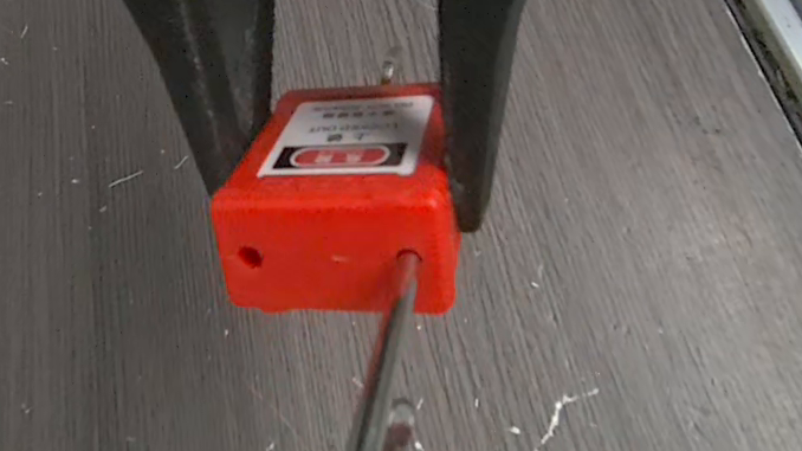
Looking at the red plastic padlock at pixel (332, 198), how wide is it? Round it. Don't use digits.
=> Four centimetres.
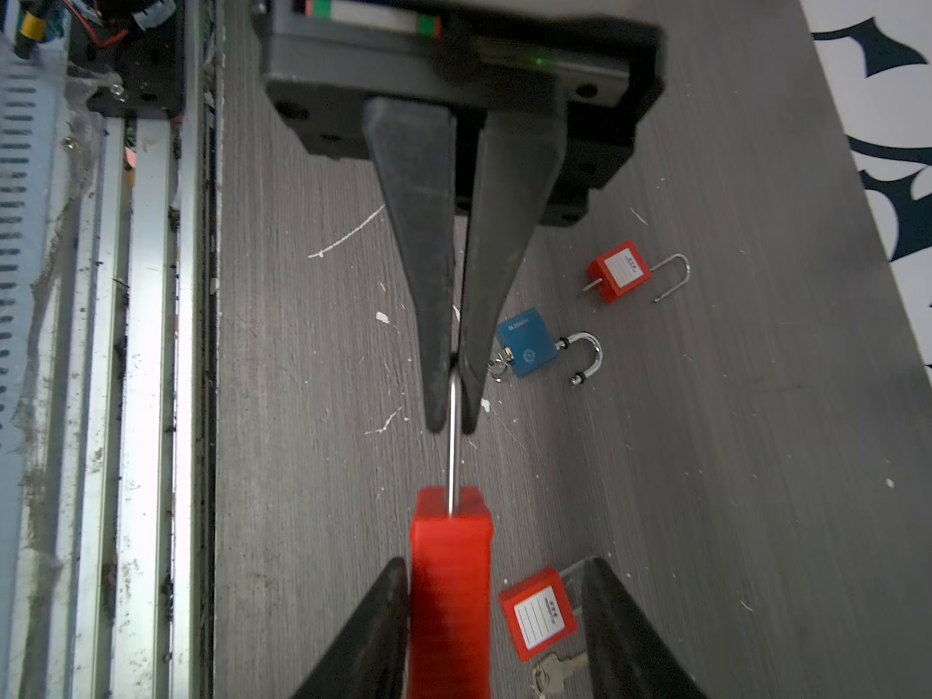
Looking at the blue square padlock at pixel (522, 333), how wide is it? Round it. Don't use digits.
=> Four centimetres.
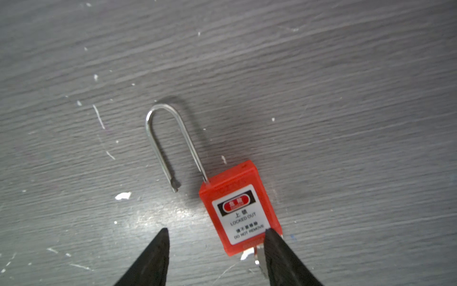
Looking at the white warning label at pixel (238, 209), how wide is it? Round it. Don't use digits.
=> Three centimetres.
